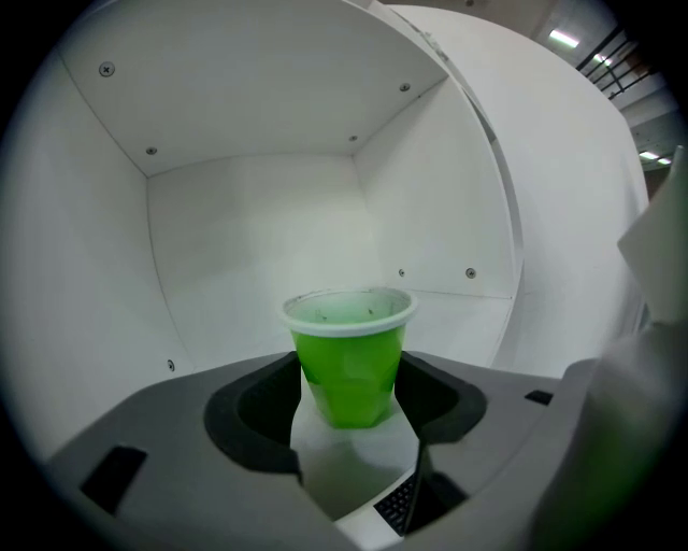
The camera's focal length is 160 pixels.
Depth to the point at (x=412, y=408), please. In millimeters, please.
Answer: 64 millimeters
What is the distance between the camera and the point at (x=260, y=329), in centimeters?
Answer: 23.2 centimeters
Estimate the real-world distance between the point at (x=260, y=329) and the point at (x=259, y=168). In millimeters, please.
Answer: 262 millimeters
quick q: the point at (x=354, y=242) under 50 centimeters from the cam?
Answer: yes
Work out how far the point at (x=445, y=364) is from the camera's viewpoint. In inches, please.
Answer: 2.4 inches
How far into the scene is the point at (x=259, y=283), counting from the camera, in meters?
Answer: 0.232 meters
